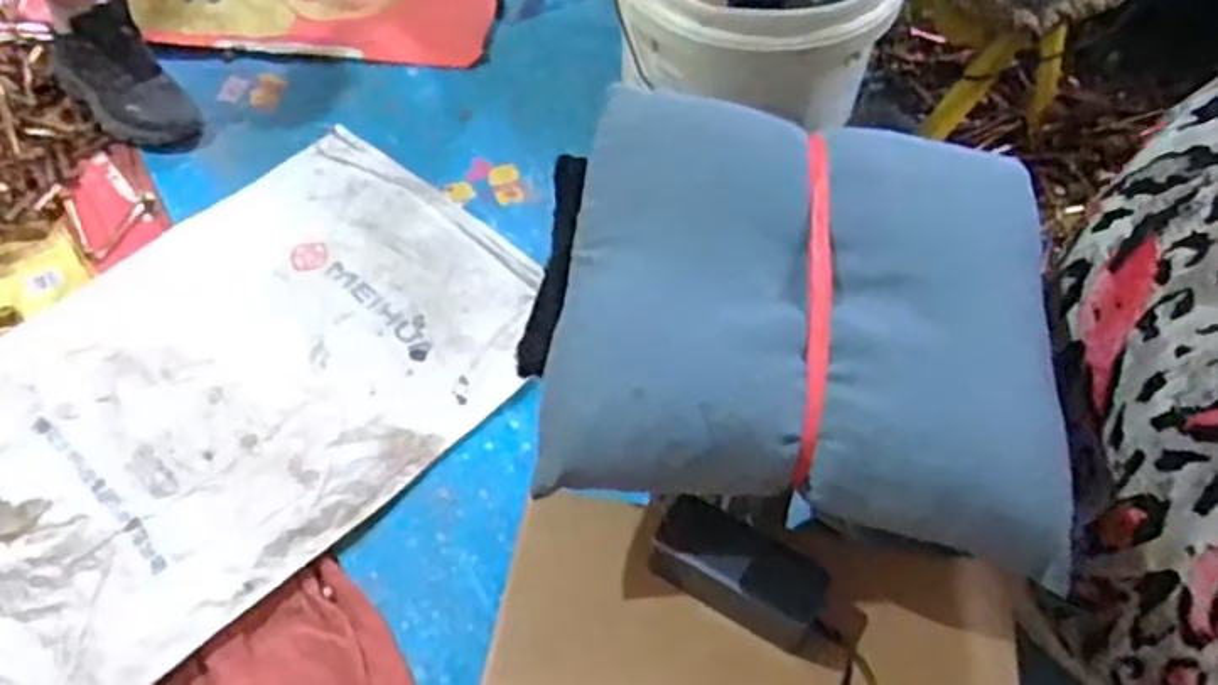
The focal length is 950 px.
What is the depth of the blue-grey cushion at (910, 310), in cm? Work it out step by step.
Edge pixels: (540, 373), (1069, 468)
Physical size ≈ 41.2 cm
Size in the image = √((1069 − 540)² + (468 − 373)²) = 537 px
Distance = focal length × physical size ÷ size in the image = 950 × 41.2 ÷ 537 = 72.9 cm
